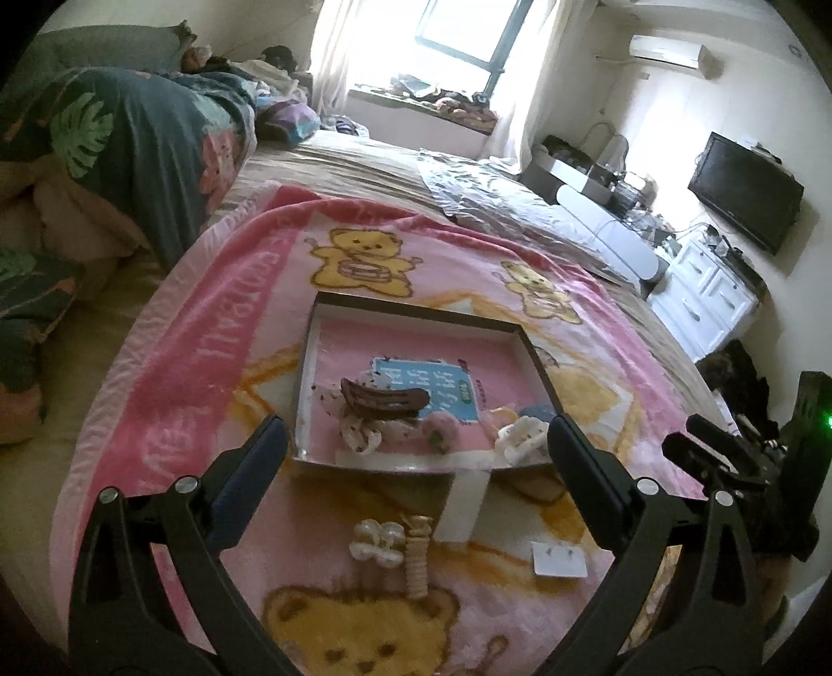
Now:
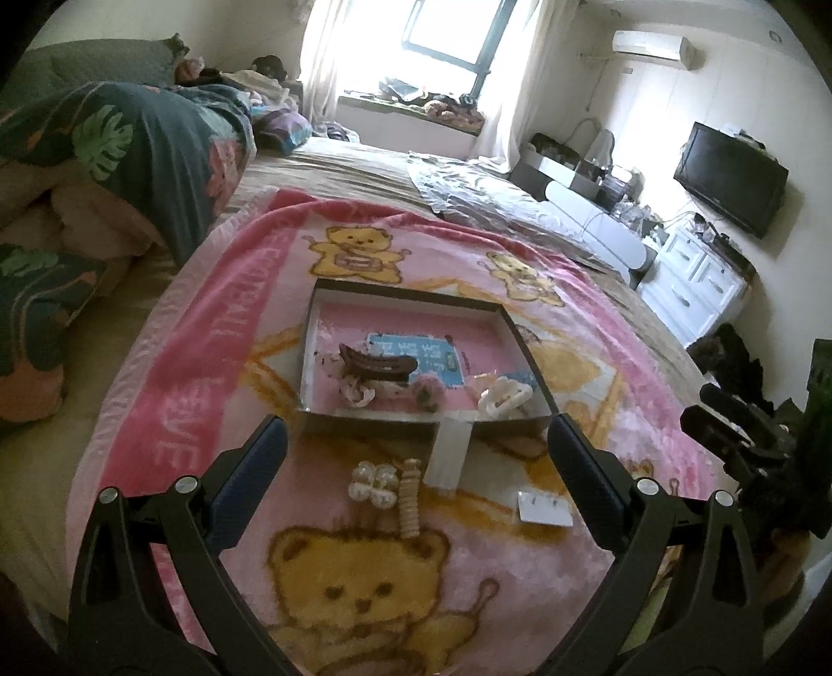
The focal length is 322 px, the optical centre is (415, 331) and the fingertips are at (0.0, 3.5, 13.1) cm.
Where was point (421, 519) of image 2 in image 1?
[429, 579]
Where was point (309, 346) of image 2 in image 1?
[307, 373]
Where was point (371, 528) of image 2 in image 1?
[375, 588]
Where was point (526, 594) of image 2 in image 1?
[535, 646]
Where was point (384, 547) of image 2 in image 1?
[388, 607]
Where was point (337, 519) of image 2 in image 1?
[337, 579]
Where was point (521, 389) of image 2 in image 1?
[543, 428]
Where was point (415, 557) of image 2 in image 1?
[421, 616]
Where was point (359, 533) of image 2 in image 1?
[362, 594]
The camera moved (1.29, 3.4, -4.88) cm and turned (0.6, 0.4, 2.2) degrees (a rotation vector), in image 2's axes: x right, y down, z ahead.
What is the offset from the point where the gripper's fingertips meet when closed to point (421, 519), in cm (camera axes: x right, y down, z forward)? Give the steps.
Same point in image 1: (429, 579)
Lens distortion: too large to triangulate
Depth: about 25.4 cm
Right of the camera: about 0.5 cm
Down from the camera: about 16.9 cm
From the fingertips = (right, down, depth) - fingertips = (0.5, 16.9, 25.4) - (0.0, 3.5, 13.1) = (0.5, 13.4, 12.3) cm
Between the fingers? no
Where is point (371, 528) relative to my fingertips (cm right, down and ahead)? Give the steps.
Same point in image 1: (375, 588)
Lens distortion: too large to triangulate
Depth: about 23.5 cm
Right of the camera: about -3.7 cm
Down from the camera: about 16.8 cm
From the fingertips = (right, down, depth) - fingertips = (-3.7, 16.8, 23.5) - (0.0, 3.5, 13.1) = (-3.7, 13.3, 10.4) cm
Between the fingers? no
